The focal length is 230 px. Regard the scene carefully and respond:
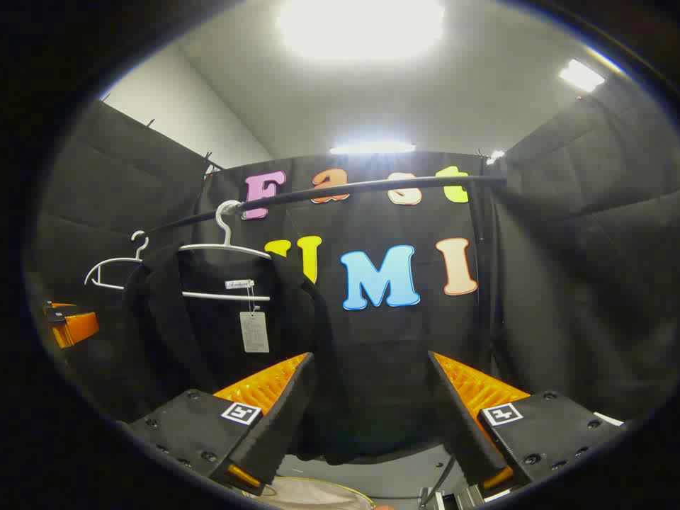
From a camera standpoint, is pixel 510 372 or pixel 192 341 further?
pixel 510 372

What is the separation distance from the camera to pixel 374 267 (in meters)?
0.98

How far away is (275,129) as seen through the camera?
234.7 centimetres

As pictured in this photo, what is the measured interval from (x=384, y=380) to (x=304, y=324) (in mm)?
689

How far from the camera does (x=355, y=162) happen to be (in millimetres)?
1222

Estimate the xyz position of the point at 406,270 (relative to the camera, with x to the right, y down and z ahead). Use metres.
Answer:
(0.287, 0.078, 0.942)

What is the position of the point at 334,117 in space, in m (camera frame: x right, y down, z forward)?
(-0.131, -1.810, 2.202)

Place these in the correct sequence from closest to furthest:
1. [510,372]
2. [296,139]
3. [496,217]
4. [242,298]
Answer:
[242,298] → [510,372] → [496,217] → [296,139]

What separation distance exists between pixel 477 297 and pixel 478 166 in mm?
852

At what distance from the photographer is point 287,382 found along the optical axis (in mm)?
112

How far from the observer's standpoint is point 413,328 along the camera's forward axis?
861mm

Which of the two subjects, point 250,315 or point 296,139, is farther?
point 296,139

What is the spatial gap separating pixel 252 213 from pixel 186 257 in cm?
93.4

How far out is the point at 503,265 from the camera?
2.504ft

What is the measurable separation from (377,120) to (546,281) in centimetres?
257.1

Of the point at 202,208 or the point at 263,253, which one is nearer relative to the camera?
the point at 263,253

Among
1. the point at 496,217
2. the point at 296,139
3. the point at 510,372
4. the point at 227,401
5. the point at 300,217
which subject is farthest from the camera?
the point at 296,139

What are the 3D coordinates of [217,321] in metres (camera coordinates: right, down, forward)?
(-0.223, 0.131, 0.347)

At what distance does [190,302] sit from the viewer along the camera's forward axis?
31.4 cm

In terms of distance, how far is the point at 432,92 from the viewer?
5.377 feet

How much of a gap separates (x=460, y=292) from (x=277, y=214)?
100.6 cm

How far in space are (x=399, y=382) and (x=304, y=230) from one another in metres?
0.92

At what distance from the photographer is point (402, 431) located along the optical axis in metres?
0.71
